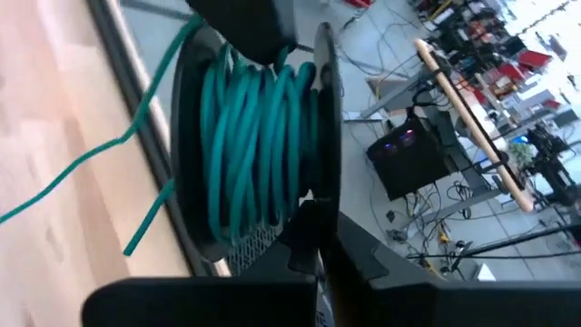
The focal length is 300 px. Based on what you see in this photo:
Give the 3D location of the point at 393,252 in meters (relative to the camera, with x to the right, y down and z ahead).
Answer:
(0.024, 0.021, 0.069)

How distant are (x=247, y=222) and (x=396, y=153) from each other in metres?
2.257

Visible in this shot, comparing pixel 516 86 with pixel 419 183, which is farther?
pixel 419 183

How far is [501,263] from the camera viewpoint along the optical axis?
2.687 m

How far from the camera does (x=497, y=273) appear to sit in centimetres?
251.1

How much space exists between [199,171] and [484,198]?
231.4cm

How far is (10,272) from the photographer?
21.9cm

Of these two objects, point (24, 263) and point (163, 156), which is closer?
point (24, 263)

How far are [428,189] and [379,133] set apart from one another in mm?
654

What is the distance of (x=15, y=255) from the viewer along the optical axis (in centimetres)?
22.5

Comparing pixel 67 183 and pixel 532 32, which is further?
pixel 532 32

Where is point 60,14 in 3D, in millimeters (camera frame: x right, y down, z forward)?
(-274, -179, 344)

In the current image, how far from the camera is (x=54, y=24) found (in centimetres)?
33.3

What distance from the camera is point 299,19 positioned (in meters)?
2.746

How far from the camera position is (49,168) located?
265 mm

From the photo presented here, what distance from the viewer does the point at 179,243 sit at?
12.16 inches

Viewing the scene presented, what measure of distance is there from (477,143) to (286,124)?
201.3 cm

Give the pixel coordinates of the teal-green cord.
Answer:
[255, 136]
